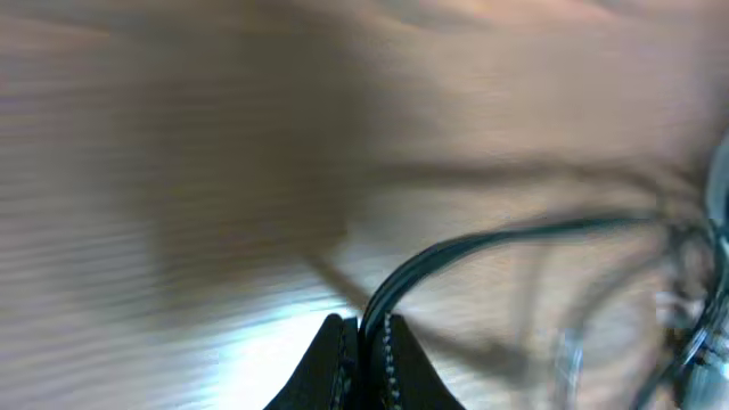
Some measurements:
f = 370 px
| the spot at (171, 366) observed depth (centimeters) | 11.5 |
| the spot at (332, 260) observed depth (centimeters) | 12.6 |
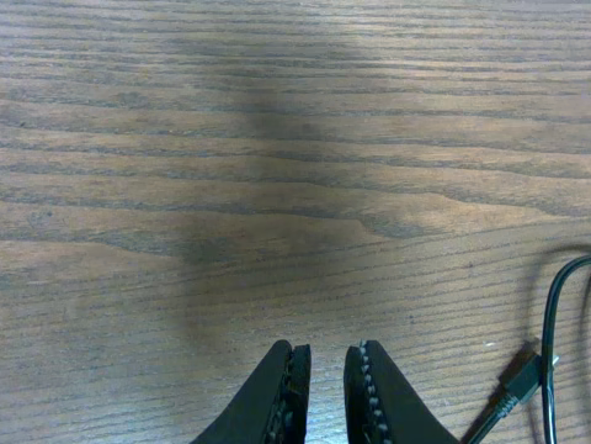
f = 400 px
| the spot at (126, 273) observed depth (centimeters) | 16.6 |
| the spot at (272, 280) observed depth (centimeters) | 17.0 |
